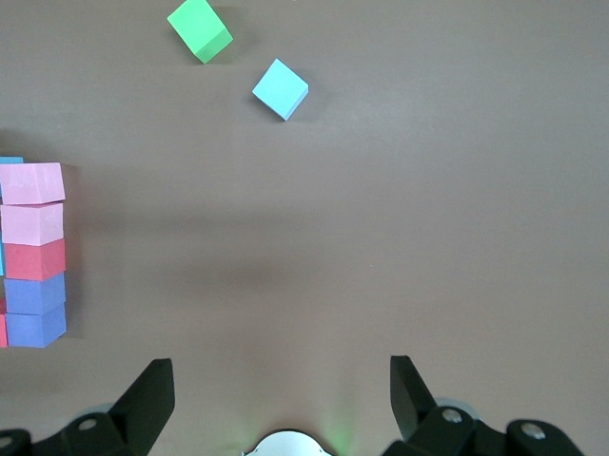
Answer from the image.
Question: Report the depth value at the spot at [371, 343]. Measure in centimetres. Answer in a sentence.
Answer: The range from the camera to the spot at [371, 343] is 68.1 cm.

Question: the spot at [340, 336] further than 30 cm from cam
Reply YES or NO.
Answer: YES

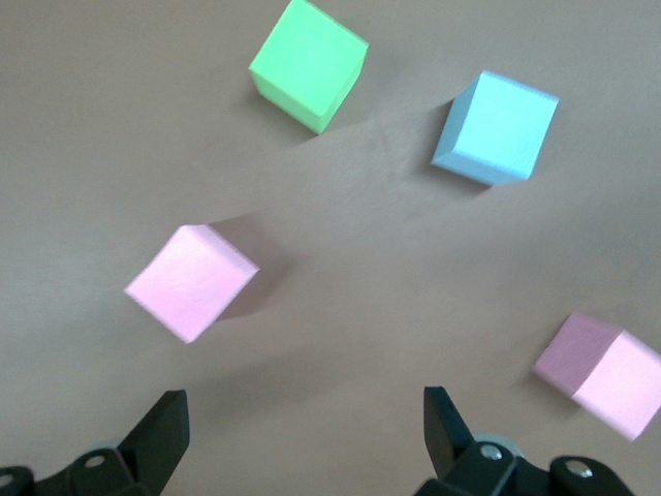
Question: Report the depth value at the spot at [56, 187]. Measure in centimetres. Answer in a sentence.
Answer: The range from the camera to the spot at [56, 187] is 33.6 cm.

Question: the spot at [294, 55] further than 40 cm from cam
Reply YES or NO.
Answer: NO

